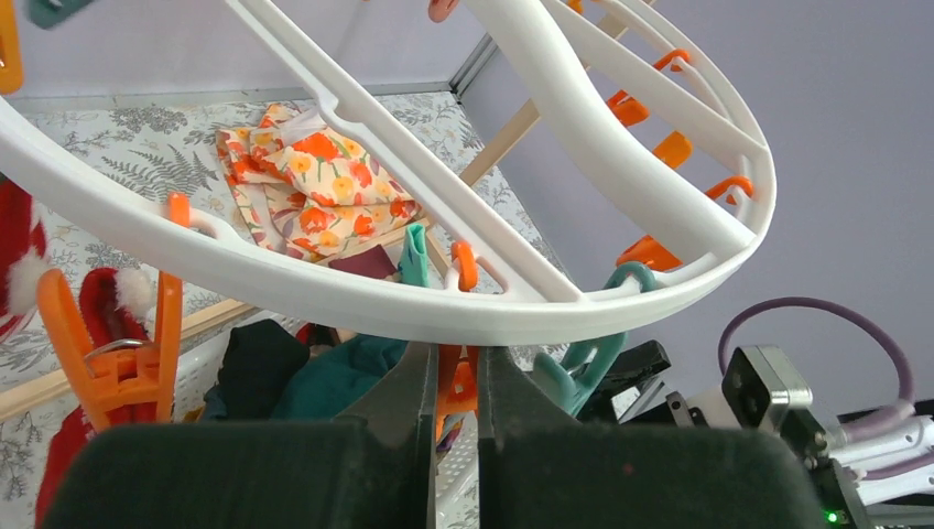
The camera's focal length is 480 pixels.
To fit around the cloth at (263, 357), the fingers should spread 0.059 metres.
As far as I can tell, the cloth at (263, 357) is 0.424 metres from the camera.
